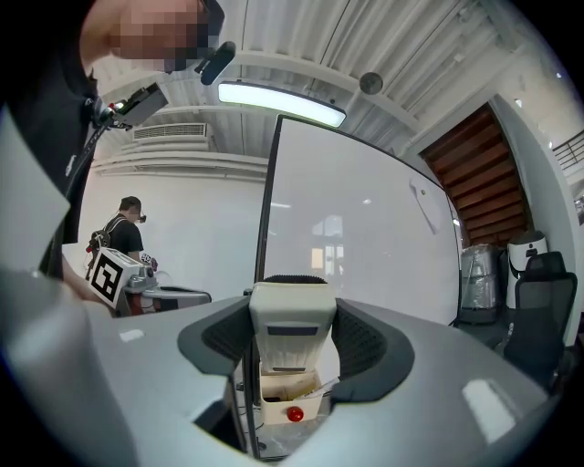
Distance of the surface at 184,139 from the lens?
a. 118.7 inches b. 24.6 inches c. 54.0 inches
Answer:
c
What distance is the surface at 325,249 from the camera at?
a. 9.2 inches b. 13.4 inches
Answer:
b
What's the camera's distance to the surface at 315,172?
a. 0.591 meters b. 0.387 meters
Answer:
b
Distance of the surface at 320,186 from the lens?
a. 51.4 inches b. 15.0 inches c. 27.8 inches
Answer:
b
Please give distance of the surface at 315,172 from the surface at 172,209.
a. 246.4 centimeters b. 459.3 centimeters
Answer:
a
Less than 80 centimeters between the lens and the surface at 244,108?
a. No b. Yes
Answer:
a
